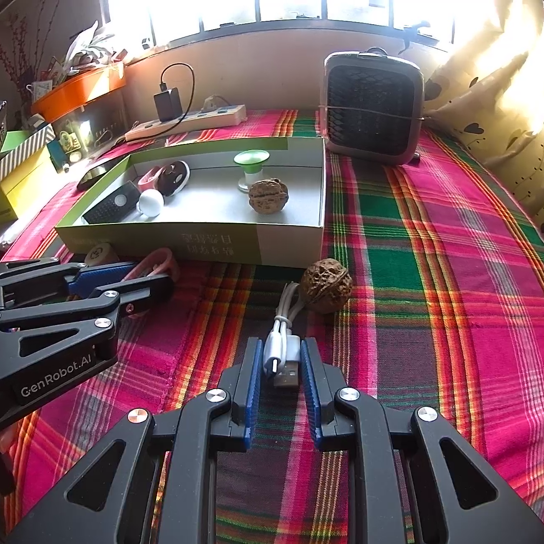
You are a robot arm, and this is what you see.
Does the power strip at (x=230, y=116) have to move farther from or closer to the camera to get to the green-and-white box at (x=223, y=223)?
closer
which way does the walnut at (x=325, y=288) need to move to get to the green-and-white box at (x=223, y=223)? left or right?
left
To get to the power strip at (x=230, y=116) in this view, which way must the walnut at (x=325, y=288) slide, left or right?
left
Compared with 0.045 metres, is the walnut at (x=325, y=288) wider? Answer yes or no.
no
